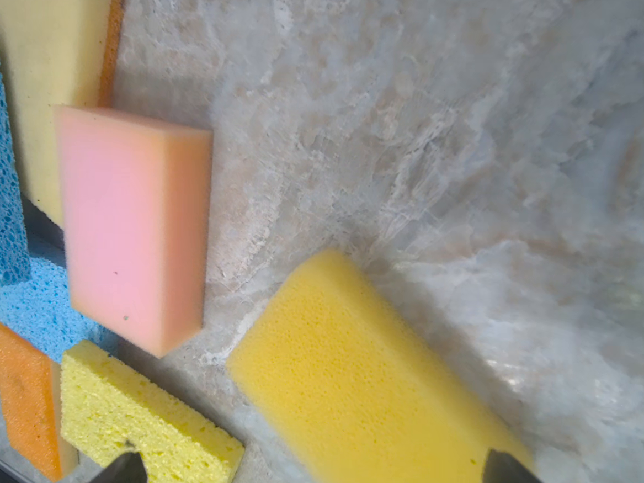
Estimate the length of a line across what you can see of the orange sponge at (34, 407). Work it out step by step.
Real span: about 11.8 cm
Endpoints: (19, 336), (49, 479)
Span in pixels = sqrt((49 - 19)^2 + (479 - 336)^2) = 146 px
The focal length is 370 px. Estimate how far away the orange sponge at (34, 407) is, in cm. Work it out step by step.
Distance = focal length * real span / span in pixels = 370 * 11.8 / 146 = 29.9 cm
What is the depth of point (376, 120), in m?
0.135
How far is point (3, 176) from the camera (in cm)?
19.9
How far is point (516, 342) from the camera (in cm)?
13.2
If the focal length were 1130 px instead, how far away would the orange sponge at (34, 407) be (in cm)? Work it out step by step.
Distance = focal length * real span / span in pixels = 1130 * 11.8 / 146 = 91.3 cm
